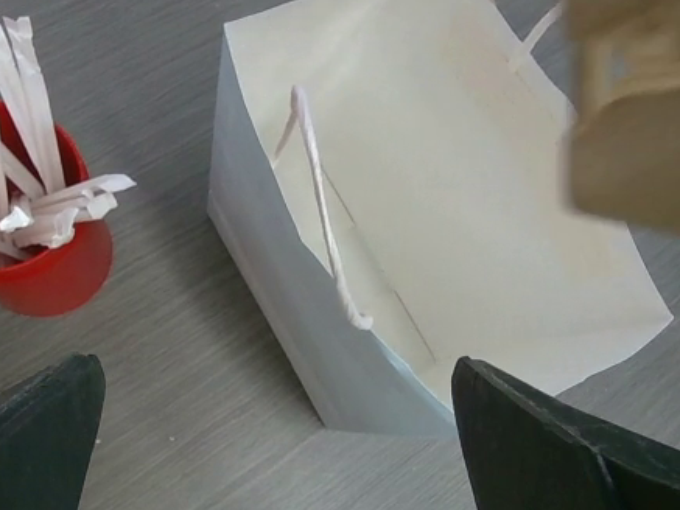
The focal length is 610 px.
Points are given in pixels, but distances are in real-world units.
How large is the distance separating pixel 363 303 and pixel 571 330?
0.220m

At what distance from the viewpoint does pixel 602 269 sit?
12.08 inches

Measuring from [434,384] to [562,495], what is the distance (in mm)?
443

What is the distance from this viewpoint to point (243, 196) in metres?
0.342

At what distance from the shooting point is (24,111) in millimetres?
333

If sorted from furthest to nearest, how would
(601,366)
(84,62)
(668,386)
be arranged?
(668,386) → (84,62) → (601,366)

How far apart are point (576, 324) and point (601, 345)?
4.8cm

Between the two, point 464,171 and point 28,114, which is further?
point 464,171

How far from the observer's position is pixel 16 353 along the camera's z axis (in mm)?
448

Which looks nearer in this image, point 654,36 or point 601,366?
point 654,36

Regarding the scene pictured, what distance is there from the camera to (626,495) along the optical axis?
76mm

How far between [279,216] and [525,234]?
152mm

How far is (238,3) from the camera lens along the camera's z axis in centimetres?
57.3

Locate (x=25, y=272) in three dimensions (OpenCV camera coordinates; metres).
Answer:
(-0.181, 0.010, 0.337)

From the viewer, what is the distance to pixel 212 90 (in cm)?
54.5

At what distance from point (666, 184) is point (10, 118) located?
34.5 cm

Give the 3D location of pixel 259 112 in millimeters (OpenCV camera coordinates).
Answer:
(-35, -61, 265)

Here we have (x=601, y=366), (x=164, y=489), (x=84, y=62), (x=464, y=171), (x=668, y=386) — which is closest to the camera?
(x=601, y=366)

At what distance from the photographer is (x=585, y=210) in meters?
0.153

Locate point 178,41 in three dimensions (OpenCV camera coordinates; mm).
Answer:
(-146, -192, 549)

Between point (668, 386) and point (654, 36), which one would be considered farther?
point (668, 386)

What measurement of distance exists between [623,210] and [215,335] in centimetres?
39.0

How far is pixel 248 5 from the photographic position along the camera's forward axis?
57.6cm
